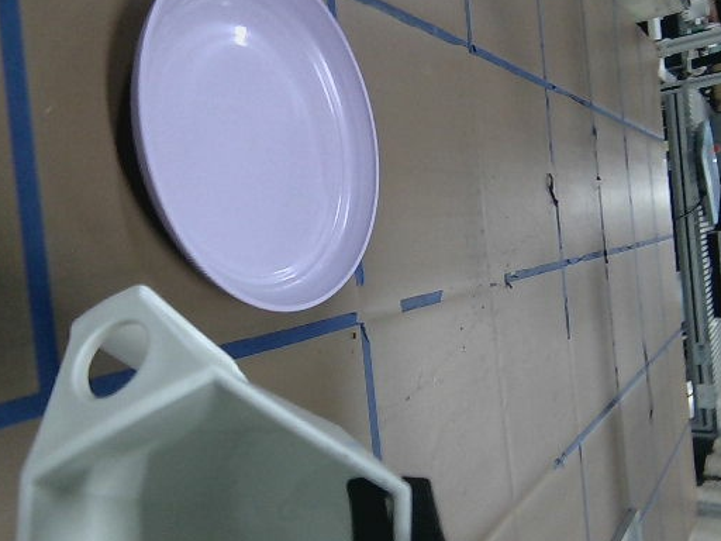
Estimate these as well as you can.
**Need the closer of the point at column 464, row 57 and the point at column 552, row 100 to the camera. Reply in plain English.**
The point at column 464, row 57, I think.

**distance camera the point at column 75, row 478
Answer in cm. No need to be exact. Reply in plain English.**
Roughly 17 centimeters from the viewpoint.

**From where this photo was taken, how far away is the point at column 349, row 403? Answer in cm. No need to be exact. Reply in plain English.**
Around 45 centimeters.

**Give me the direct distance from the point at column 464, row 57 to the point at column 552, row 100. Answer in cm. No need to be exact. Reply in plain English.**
Around 29 centimeters.

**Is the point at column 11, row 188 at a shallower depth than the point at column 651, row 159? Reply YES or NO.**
YES

